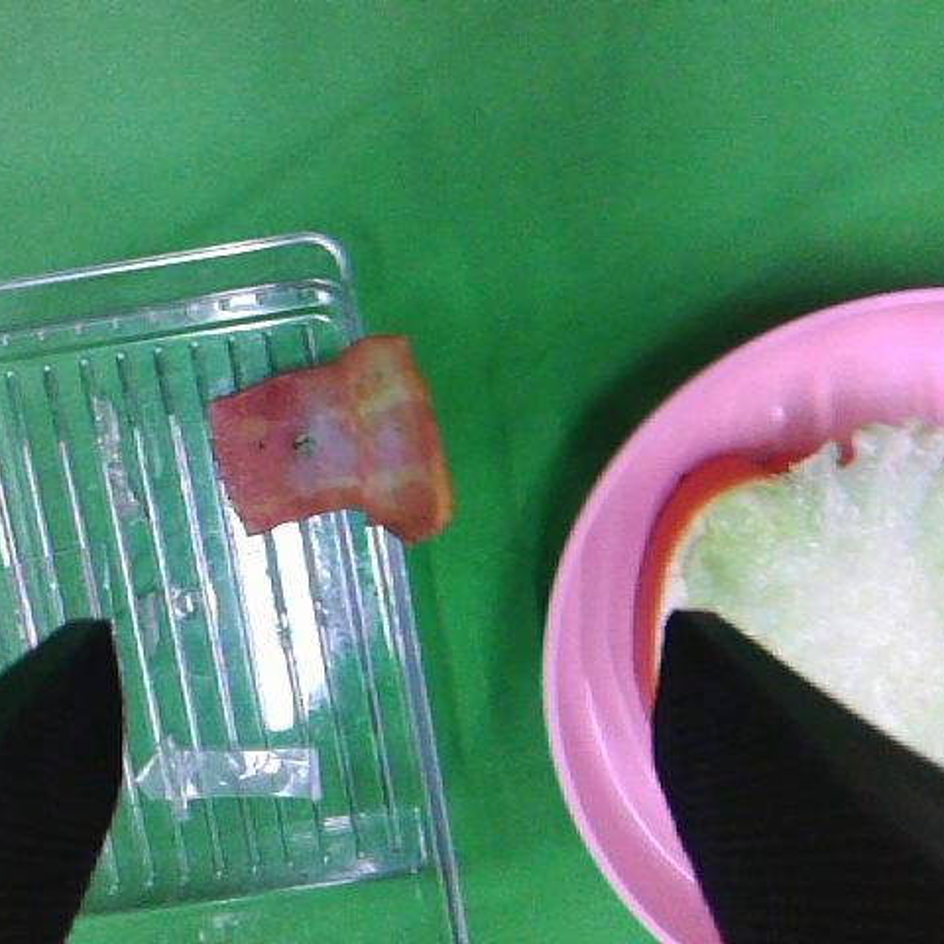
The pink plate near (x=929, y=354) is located 209 millimeters from the end effector's fingertips.
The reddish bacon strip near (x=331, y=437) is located 164 millimeters from the end effector's fingertips.
